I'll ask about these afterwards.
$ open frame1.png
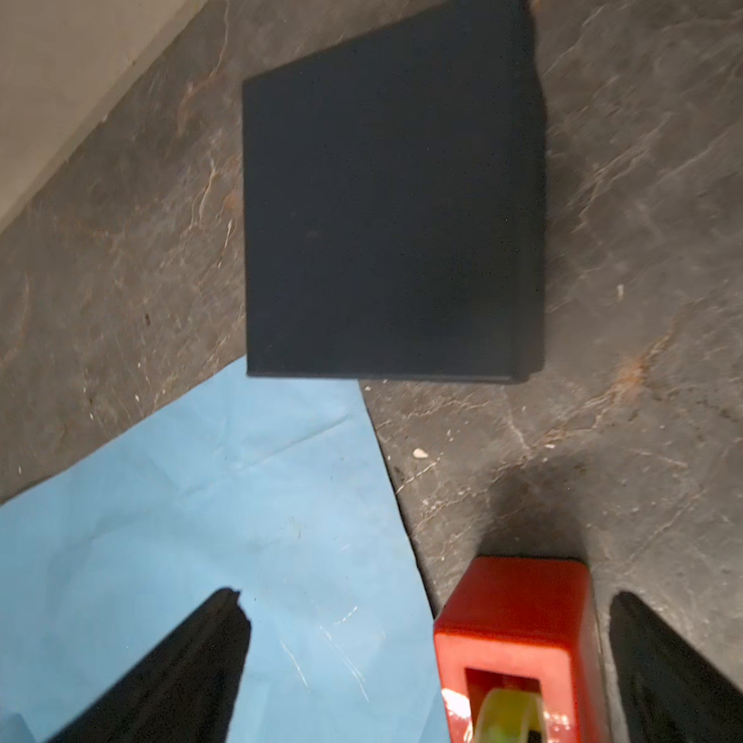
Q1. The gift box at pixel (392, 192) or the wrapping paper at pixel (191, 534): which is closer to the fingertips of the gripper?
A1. The gift box.

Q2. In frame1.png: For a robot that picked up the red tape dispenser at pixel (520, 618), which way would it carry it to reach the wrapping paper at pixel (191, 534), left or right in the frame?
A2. Left.

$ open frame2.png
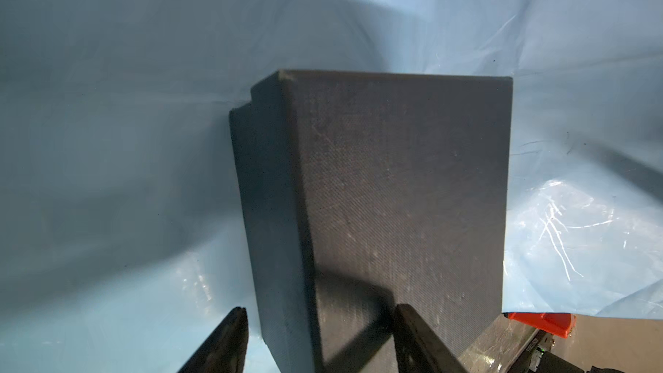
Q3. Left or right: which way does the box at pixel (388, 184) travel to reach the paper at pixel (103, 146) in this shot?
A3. Left.

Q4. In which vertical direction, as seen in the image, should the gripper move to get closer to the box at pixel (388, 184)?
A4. Up.

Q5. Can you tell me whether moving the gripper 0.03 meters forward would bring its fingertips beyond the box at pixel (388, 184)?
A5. Yes.

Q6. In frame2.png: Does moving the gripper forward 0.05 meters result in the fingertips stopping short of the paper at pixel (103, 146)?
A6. No.

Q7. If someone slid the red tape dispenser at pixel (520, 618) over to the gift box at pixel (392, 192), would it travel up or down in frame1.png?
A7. Up.

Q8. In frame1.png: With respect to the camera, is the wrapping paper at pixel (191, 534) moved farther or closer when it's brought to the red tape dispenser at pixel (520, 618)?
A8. Closer.

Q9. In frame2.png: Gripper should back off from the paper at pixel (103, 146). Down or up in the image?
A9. Down.

